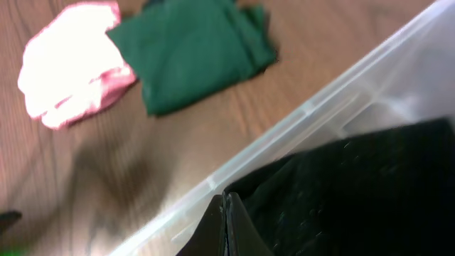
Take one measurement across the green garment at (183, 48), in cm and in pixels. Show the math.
True size ≈ 20.5 cm
Edges: (134, 71), (264, 13)
Size in pixels = √((264 - 134)² + (71 - 13)²) = 142 px
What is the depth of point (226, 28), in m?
0.270
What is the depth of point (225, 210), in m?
0.079
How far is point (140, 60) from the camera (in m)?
0.284
